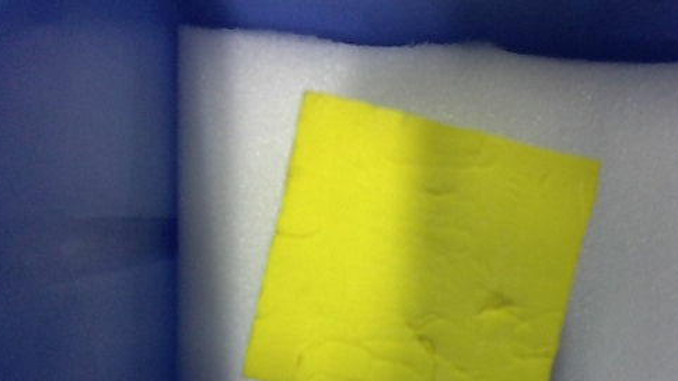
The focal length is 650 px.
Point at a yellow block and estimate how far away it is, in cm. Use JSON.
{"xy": [427, 244], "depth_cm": 13.0}
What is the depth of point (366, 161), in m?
0.127
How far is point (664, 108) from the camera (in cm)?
19.0
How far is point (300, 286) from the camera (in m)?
0.129
